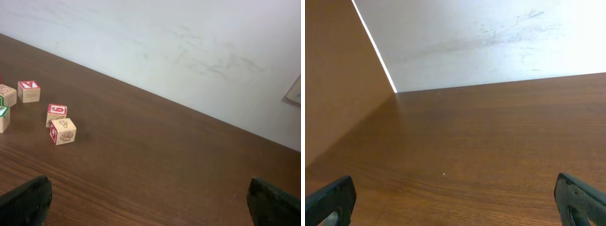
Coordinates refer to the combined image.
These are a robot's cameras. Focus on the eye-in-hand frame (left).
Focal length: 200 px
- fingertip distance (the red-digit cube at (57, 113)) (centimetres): 29.9
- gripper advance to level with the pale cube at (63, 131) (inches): 8.1
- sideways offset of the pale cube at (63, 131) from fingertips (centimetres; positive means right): -13.5
